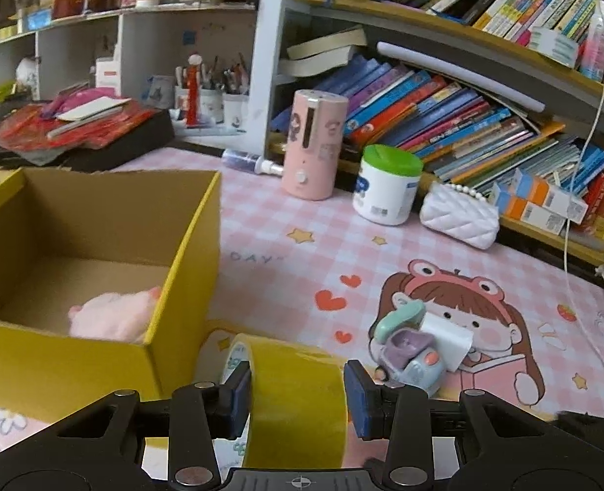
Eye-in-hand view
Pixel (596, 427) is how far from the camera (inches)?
5.4

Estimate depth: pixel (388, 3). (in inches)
19.8

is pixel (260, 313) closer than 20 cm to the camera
no

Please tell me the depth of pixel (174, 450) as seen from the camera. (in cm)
6.3

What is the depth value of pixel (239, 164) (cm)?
64.1

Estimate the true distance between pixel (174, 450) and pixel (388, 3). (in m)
0.651

